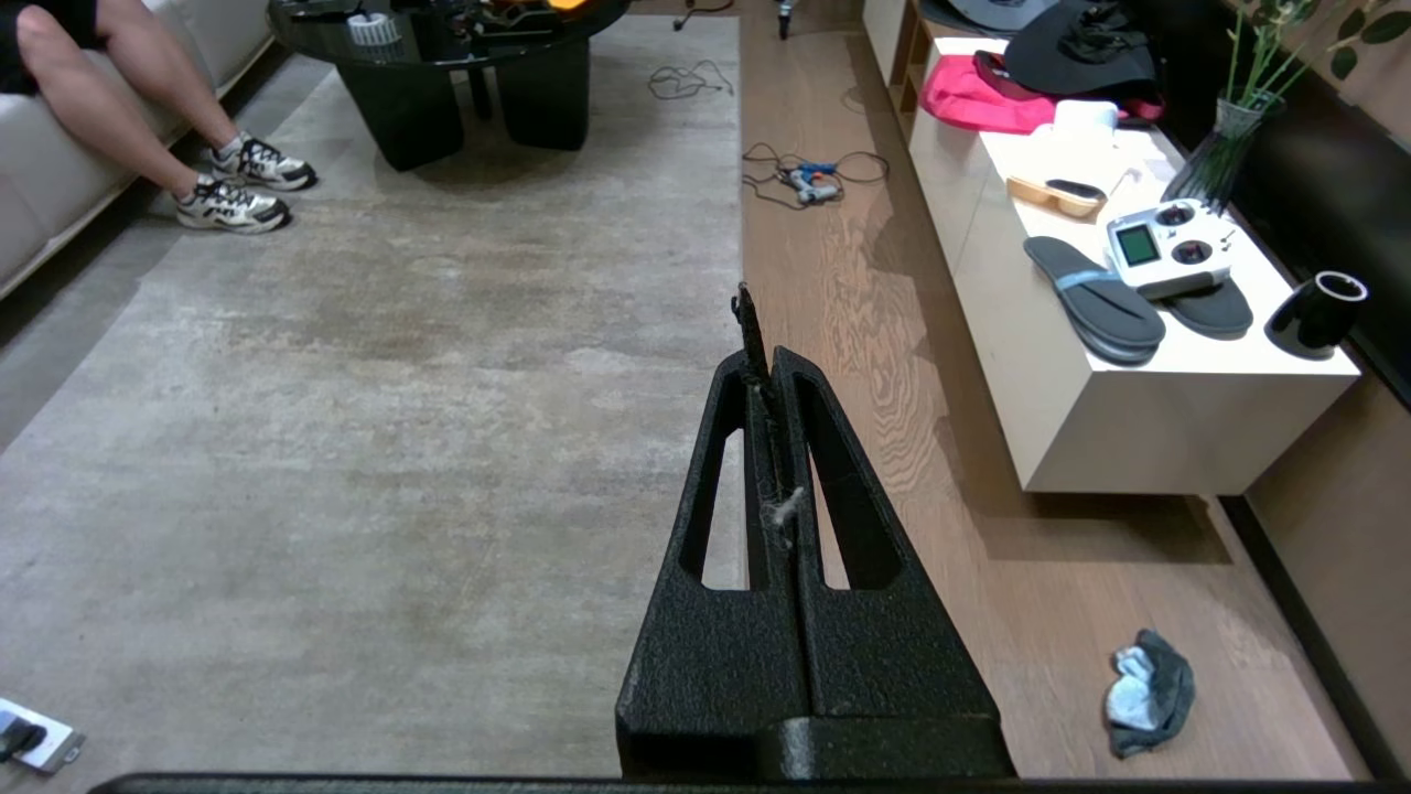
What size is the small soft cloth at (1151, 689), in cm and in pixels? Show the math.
Physical size: about 18.2 cm
Opposite edges: (1142, 751), (1160, 637)
Size in pixels = sqrt((1160 - 1142)^2 + (751 - 637)^2) = 115 px
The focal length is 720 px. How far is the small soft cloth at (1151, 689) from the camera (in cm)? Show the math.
Distance from the camera = focal length * physical size / size in pixels = 720 * 18.2 / 115 = 113.9 cm
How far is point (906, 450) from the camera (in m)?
1.413
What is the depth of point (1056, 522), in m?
1.306
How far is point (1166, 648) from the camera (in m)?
1.098
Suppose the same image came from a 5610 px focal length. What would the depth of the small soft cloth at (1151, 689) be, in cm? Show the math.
Distance from the camera = focal length * physical size / size in pixels = 5610 * 18.2 / 115 = 887.8 cm
